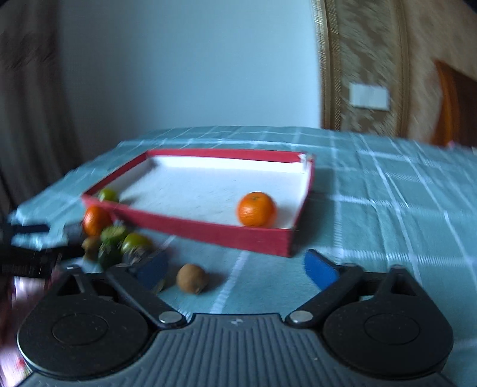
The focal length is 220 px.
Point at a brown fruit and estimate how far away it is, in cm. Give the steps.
Position in the image: (191, 278)
Opposite edges: (176, 275), (209, 283)
Apparent size = √((209 - 176)² + (283 - 275)²) = 34 px
Physical size ≈ 2.8 cm
Distance from the camera = focal length × physical size / apparent size = 220 × 2.8 / 34 = 18.1 cm
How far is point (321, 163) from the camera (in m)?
0.391
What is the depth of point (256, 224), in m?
0.228
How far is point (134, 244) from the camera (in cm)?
19.8
